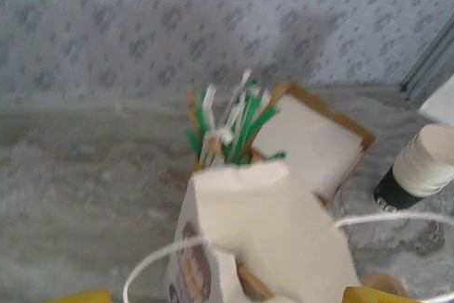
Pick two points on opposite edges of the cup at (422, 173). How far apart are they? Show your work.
Real size ≈ 8.4 cm
Opposite edges: (401, 152), (439, 190)
Size in the image = √((439 − 401)² + (190 − 152)²) = 54 px
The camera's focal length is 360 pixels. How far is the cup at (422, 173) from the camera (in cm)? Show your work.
Distance from the camera = focal length × real size ÷ size in the image = 360 × 8.4 ÷ 54 = 56.0 cm
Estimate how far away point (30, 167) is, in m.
0.604
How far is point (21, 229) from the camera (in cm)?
54.2
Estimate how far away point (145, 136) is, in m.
0.688
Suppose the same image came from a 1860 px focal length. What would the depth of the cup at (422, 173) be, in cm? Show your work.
Distance from the camera = focal length × real size ÷ size in the image = 1860 × 8.4 ÷ 54 = 289.3 cm
